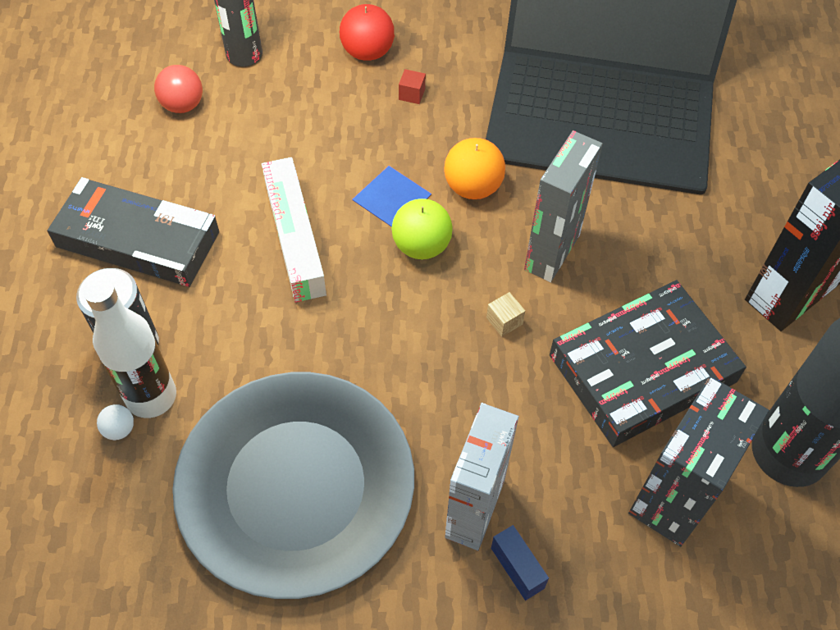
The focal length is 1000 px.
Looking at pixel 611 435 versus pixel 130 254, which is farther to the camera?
pixel 130 254

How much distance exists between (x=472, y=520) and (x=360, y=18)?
2.450 feet

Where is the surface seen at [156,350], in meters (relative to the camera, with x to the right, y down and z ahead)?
(-0.285, 0.039, 1.077)

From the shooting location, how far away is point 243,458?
3.692 ft

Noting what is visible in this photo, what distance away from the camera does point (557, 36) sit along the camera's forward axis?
142.0 centimetres

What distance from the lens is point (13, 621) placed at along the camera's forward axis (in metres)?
1.034

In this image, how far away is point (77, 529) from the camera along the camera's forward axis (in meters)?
1.085

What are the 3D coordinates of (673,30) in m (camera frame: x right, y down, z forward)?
(0.352, -0.396, 1.386)

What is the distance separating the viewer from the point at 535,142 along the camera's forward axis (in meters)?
1.359

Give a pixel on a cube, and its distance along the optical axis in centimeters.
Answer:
(412,86), 138.5 centimeters

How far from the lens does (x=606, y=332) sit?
3.847 ft

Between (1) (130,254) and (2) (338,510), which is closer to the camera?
(2) (338,510)

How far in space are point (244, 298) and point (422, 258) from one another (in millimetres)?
227

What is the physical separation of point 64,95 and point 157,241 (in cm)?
33.1

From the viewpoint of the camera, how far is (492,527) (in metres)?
1.091

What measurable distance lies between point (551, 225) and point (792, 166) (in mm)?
415

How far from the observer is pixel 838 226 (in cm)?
104.5

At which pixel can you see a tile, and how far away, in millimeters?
(389,194), 1323 millimeters

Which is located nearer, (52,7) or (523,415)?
(523,415)
